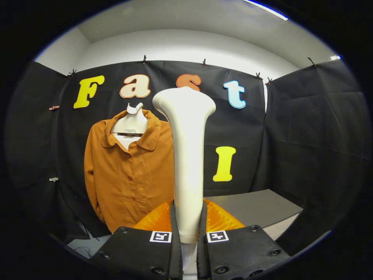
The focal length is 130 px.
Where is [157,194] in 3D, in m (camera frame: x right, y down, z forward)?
(-0.109, 0.226, 0.418)

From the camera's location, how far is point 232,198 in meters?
0.529

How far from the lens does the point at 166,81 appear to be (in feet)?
2.818

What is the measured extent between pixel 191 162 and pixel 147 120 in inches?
15.66

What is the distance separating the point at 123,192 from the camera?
1.335ft

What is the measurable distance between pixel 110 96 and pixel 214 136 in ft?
2.812

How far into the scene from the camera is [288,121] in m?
0.710

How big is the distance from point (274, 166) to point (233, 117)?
21.26 inches

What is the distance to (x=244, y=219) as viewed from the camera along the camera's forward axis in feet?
1.147

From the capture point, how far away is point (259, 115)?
92.9 cm

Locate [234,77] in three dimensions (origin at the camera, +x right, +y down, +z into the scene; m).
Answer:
(0.402, -0.617, 0.908)

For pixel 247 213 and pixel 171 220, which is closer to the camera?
pixel 171 220

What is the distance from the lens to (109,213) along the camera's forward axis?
1.242ft

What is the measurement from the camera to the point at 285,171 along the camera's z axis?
0.675 m

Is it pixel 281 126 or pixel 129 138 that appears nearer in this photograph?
pixel 129 138

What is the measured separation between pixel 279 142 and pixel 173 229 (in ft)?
3.297

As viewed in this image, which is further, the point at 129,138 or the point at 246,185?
the point at 246,185
